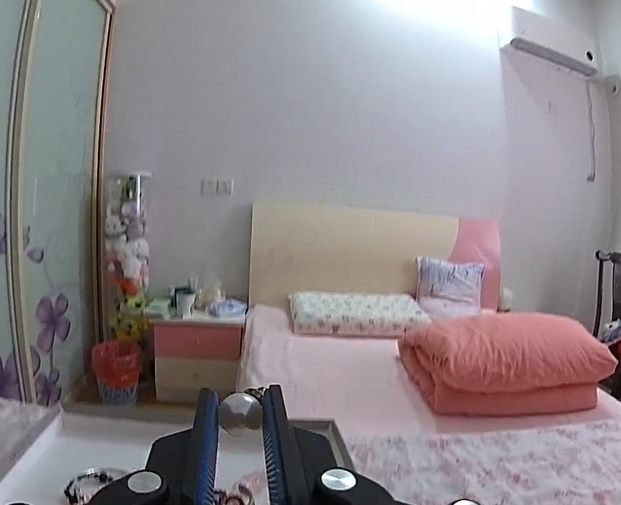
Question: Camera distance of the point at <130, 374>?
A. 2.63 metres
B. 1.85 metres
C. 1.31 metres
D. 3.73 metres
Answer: B.

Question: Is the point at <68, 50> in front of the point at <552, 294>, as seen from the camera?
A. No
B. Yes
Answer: B.

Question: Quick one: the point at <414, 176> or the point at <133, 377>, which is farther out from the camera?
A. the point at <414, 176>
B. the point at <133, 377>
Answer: A.

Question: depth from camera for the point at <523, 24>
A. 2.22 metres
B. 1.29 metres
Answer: A.

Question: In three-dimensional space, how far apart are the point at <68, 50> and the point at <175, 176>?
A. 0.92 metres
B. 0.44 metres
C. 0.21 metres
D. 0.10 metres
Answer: A.

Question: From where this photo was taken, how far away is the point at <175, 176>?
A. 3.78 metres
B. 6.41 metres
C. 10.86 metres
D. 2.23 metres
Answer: D.

